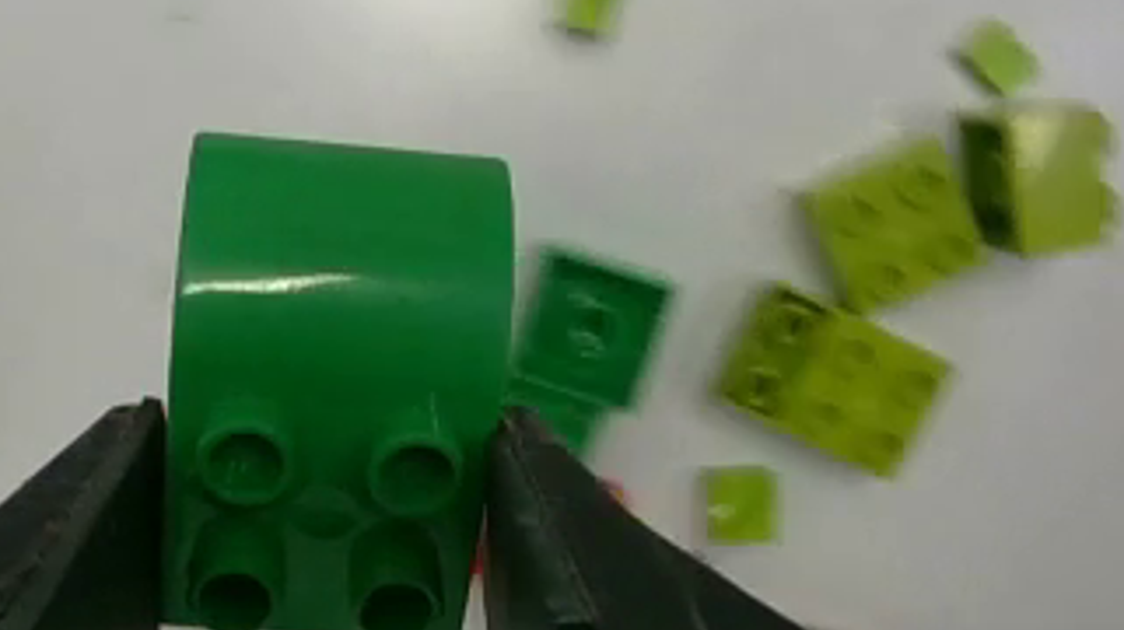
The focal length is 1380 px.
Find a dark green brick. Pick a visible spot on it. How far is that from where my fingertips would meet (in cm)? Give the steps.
Where the fingertips would meet: at (322, 437), depth ≈ 14.9 cm
Dark green brick: at (337, 355), depth ≈ 13.2 cm
Ahead = object depth − fingertip depth = 13.2 − 14.9 = -1.7 cm
Right of the fingertips ≈ 0.2 cm
Down from the fingertips ≈ -1.0 cm
Total distance = √(ahead² + right² + down²) = √((-1.7)² + 0.2² + (-1.0)²) = 2.0 cm
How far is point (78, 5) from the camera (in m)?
0.335
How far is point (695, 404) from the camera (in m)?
0.341
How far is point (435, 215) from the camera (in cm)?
13.7
